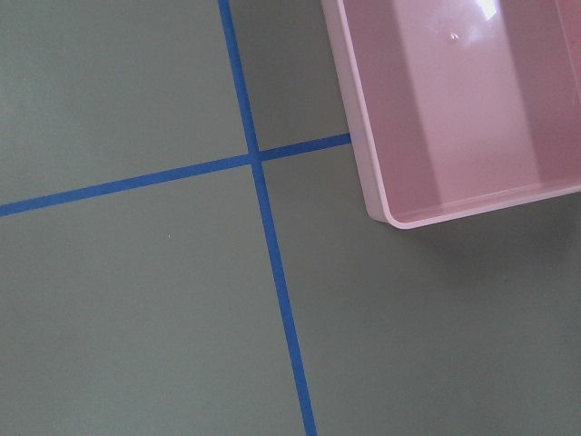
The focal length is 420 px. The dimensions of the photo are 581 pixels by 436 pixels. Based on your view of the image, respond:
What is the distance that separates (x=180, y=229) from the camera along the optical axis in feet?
1.277

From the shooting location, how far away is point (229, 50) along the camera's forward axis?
397mm

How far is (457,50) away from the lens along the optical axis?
0.397m

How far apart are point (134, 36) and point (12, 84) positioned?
12.3 centimetres

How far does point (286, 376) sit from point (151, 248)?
0.170 meters

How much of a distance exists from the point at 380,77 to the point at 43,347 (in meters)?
0.397

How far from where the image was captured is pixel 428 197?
391 millimetres

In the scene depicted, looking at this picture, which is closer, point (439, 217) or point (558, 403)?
point (439, 217)

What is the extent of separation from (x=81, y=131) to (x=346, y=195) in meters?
0.254

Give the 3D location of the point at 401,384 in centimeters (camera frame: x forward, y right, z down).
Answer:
(38.5, 10.1, 15.0)

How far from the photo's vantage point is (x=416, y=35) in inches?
15.64

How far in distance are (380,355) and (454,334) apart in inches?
2.77

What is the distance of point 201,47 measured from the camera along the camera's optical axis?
397 mm

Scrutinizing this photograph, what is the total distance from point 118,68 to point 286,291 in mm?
260

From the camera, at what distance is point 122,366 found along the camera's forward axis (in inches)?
15.05

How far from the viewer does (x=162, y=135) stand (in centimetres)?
39.3

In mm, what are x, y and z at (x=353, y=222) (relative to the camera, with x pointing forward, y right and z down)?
(391, 58, 1)

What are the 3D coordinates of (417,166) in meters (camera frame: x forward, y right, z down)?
(0.392, 0.117, -0.050)

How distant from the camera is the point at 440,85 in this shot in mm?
396

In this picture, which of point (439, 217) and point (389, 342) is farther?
point (389, 342)
